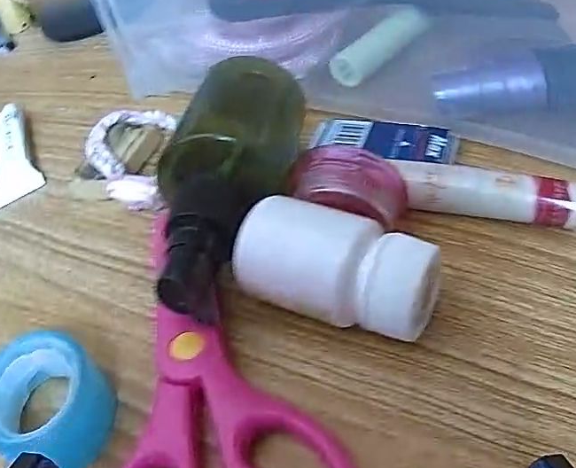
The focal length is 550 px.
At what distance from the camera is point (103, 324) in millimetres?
165

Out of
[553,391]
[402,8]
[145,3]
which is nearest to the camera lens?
[553,391]

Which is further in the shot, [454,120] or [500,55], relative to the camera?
[454,120]

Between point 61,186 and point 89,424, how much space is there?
12.8cm

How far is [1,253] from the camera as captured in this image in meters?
0.202

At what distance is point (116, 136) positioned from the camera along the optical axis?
0.735 feet

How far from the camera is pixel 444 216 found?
0.565 feet

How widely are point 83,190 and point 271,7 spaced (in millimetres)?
102

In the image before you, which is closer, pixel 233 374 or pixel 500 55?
pixel 233 374

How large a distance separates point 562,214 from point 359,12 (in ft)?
0.312

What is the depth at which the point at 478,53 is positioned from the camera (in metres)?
0.167

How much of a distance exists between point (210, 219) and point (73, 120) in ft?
0.532

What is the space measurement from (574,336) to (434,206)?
5.9cm

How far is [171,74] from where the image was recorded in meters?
0.249

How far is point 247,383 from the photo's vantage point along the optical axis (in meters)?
0.141

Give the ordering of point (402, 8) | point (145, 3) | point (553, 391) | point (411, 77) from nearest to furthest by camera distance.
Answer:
point (553, 391), point (402, 8), point (411, 77), point (145, 3)

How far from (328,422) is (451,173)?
3.39 inches

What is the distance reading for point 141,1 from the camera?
0.218 m

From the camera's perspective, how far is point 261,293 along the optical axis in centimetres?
14.0

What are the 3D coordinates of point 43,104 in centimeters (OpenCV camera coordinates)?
(-14.1, -7.9, 29.3)

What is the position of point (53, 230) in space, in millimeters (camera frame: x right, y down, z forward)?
(-93, -3, 205)

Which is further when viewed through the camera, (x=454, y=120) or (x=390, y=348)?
(x=454, y=120)

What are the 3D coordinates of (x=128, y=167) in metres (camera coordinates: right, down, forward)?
(-0.063, -0.027, 0.211)
